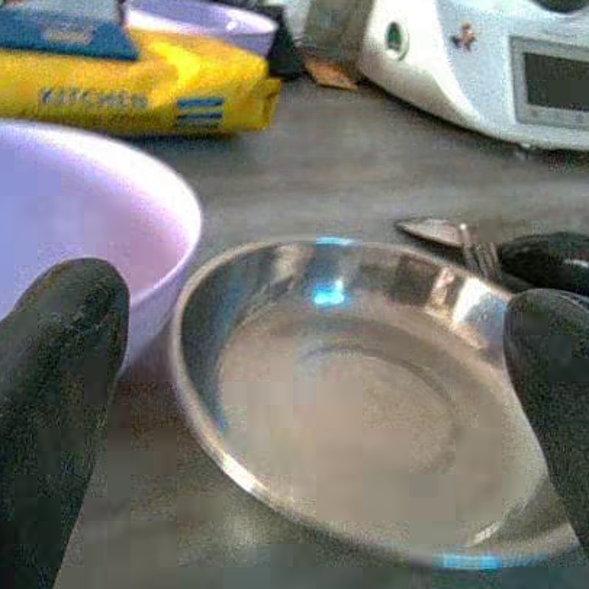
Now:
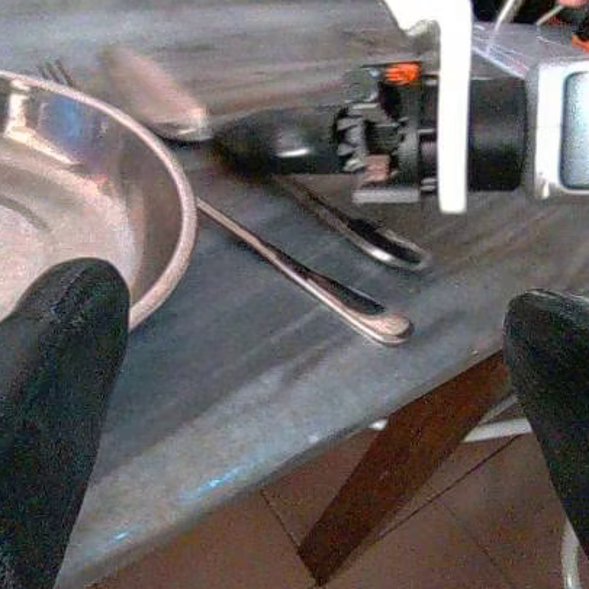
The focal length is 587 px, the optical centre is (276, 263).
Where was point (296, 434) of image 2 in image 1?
out of view
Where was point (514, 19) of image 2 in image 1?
out of view
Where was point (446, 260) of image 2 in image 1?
out of view
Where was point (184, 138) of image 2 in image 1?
hidden
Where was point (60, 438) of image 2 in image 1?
on the gripper
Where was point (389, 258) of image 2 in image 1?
out of view
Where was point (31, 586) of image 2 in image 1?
on the gripper
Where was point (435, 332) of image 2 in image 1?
out of view
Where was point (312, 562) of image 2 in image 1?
out of view
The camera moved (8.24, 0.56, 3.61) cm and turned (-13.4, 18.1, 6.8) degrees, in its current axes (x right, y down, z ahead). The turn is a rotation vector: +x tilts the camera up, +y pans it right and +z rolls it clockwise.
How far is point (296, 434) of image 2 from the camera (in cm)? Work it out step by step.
Same point in image 1: out of view, so can't triangulate
Depth by eye ≈ 19.8 cm
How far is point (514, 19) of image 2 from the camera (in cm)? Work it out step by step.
Same point in image 1: out of view, so can't triangulate
Depth by eye ≈ 76.2 cm
